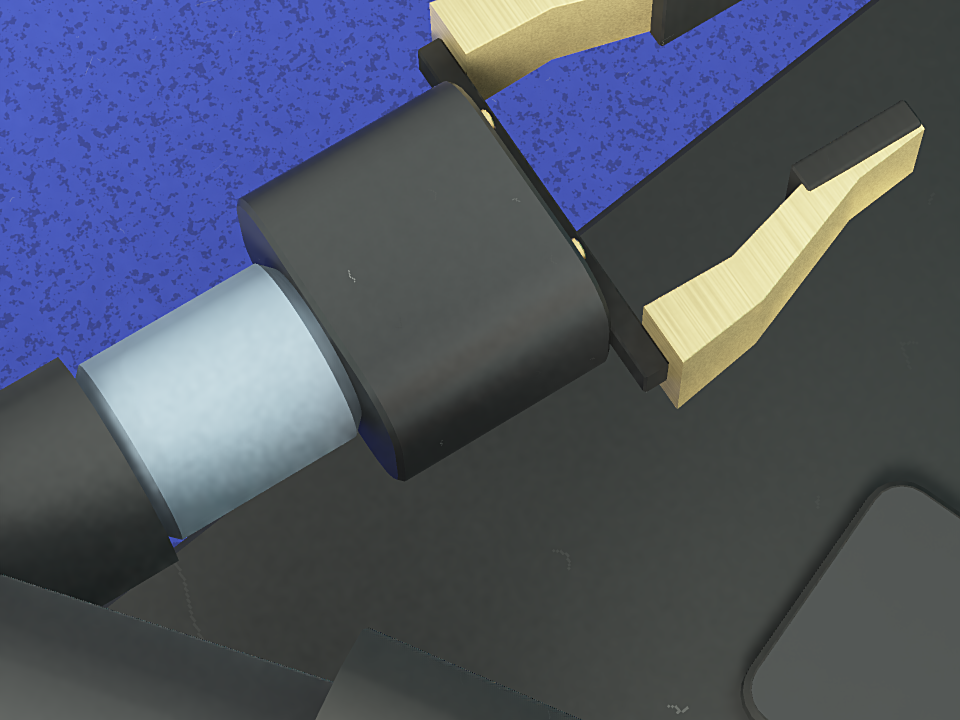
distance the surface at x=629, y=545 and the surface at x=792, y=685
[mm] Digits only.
56
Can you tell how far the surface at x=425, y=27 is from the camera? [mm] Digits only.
1630
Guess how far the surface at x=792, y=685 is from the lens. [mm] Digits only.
773
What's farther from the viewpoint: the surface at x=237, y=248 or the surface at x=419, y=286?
surface at x=237, y=248
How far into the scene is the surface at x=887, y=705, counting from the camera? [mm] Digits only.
773
